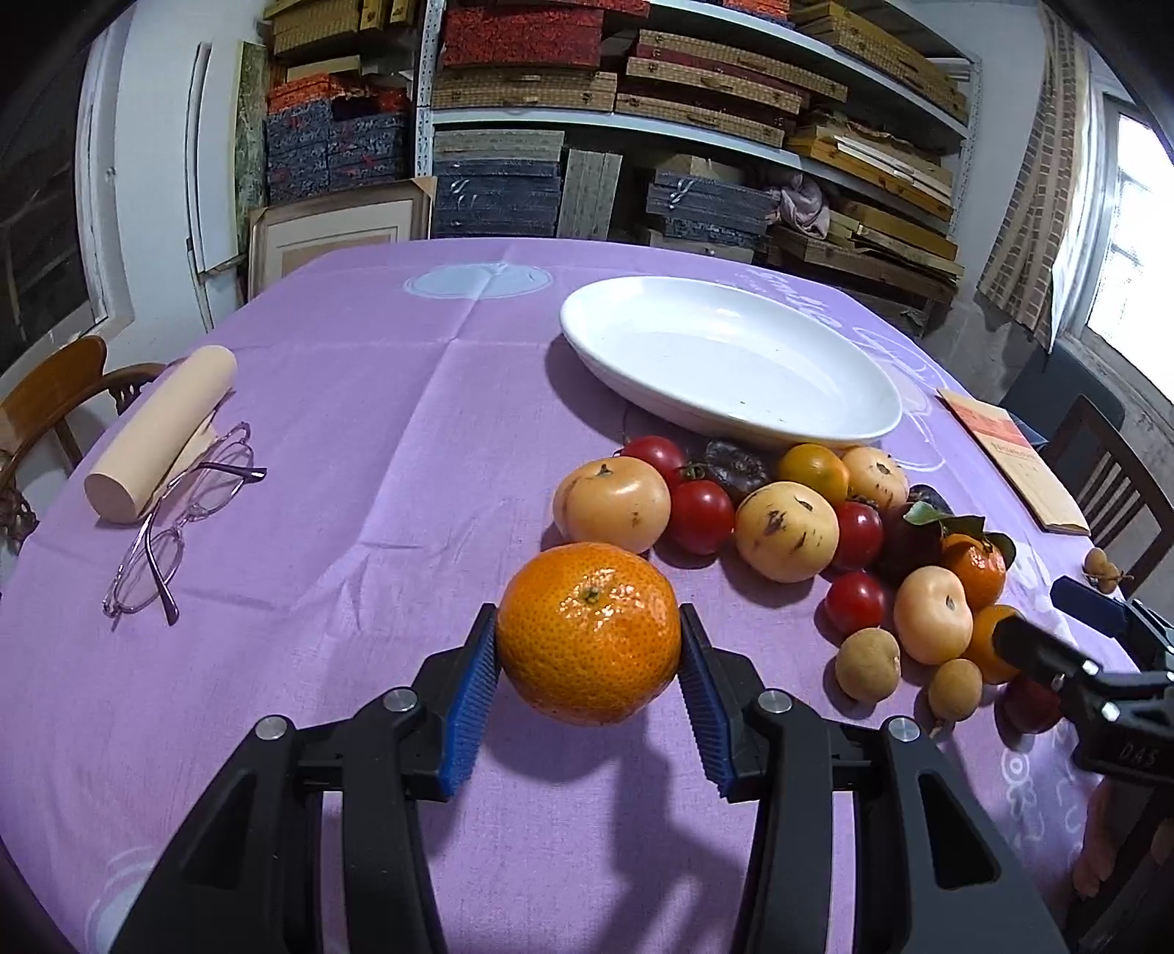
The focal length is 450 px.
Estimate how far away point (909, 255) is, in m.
1.10
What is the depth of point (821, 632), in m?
0.17
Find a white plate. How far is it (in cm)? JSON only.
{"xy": [723, 362], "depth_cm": 32.5}
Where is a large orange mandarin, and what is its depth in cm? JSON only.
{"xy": [588, 624], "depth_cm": 9.5}
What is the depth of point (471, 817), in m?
0.11
